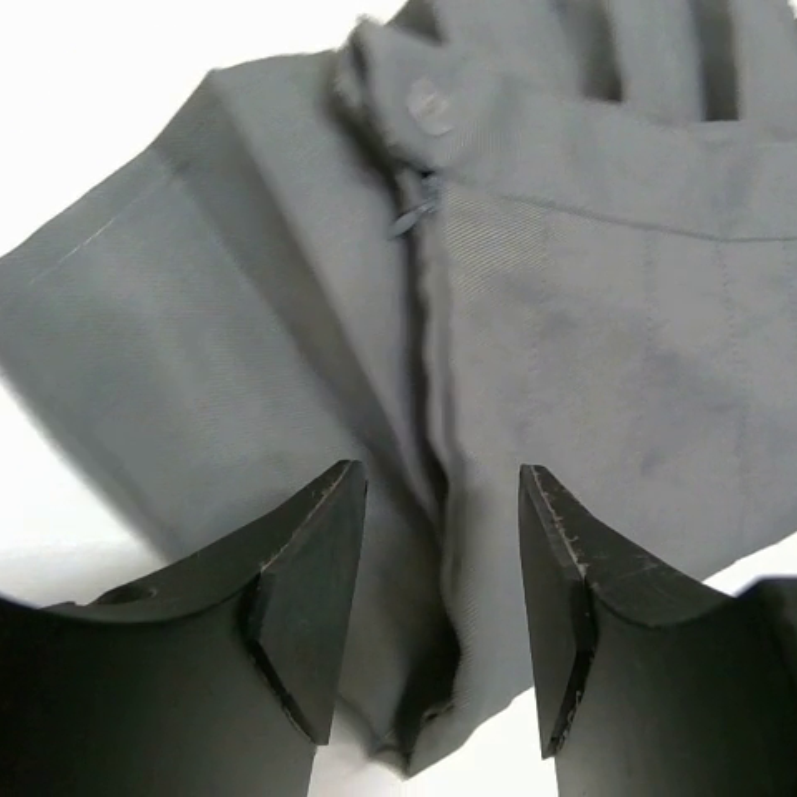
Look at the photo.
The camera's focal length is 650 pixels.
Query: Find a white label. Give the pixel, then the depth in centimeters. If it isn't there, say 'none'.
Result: none
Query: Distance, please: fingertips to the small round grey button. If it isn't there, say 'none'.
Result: I estimate 9.6 cm.
